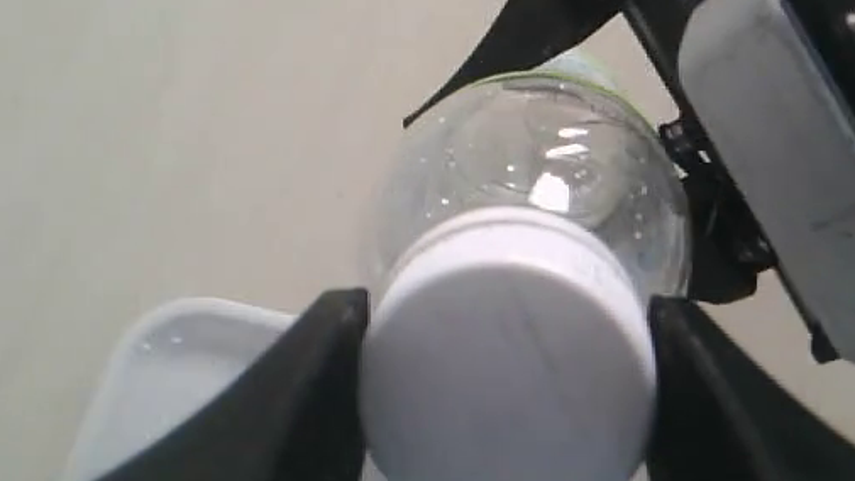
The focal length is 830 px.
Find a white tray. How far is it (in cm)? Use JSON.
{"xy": [180, 356], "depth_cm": 30.5}
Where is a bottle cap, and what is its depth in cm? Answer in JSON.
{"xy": [507, 332], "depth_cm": 10.2}
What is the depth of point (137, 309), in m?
0.312
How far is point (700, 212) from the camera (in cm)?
20.4
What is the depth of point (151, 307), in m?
0.312
